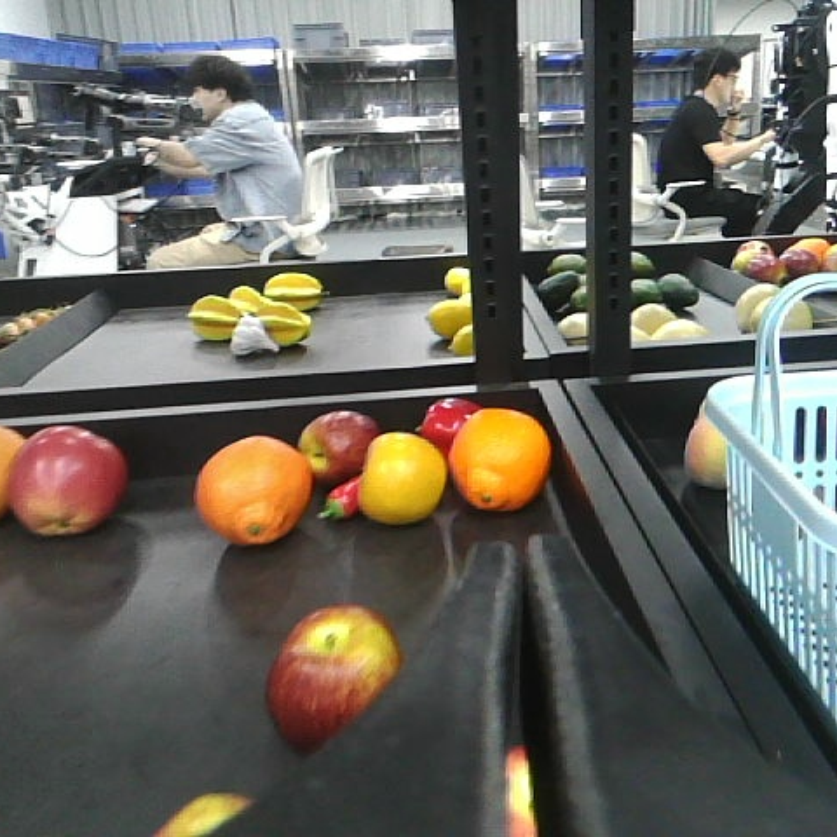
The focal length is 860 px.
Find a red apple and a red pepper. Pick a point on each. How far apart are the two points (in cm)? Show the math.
Red apple: pixel (68, 480), depth: about 74.8 cm
Red pepper: pixel (447, 414), depth: about 86.4 cm
Gap across the image: about 32.0 cm
Depth gap = 86.4 - 74.8 = 11.6 cm
Distance = sqrt(gap across the image^2 + depth gap^2) = sqrt(32.0^2 + 11.6^2) = 34.0 cm
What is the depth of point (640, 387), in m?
0.923
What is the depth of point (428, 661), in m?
0.083
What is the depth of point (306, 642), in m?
0.476
